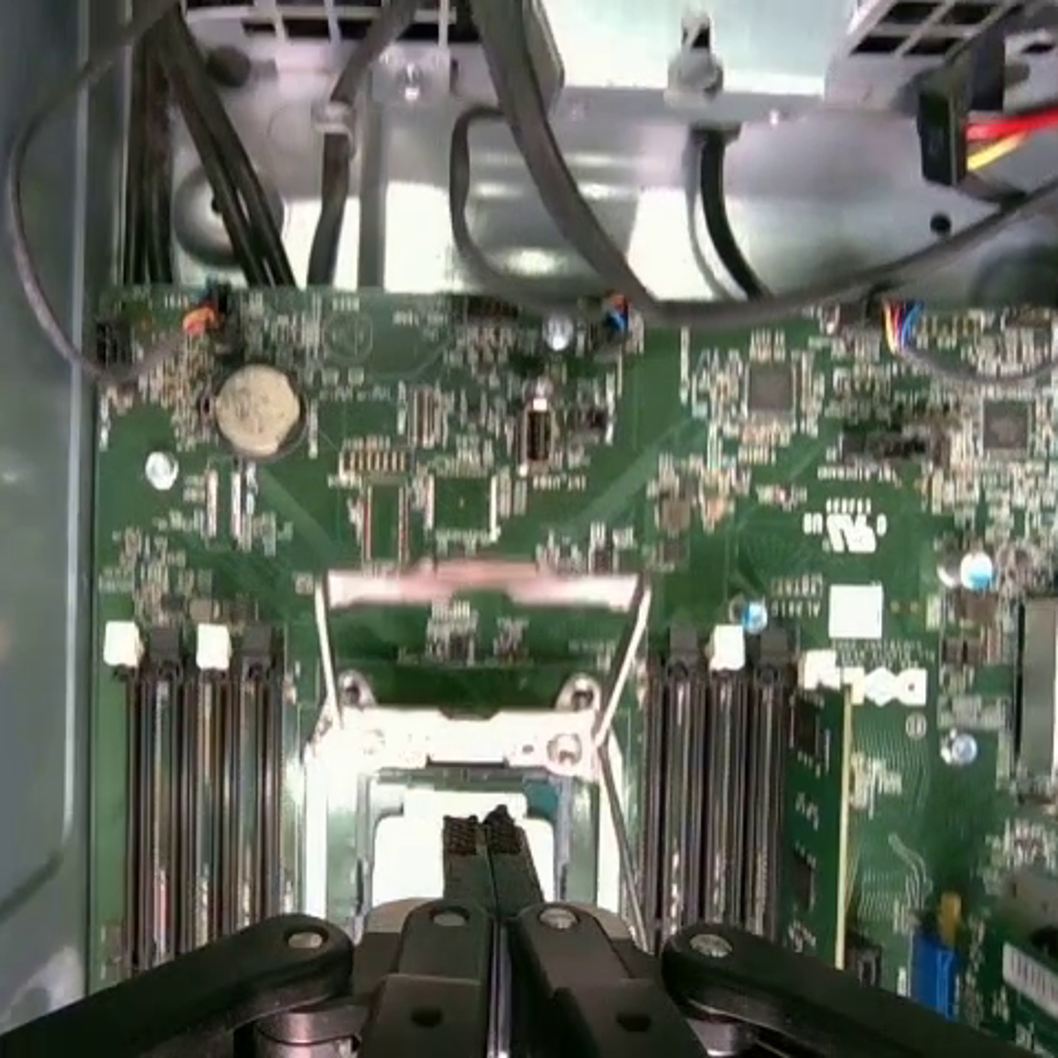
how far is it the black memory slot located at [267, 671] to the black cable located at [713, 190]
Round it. 6in.
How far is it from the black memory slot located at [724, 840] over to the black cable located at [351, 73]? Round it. 8in.
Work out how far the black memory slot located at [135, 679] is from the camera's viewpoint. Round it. 8in.
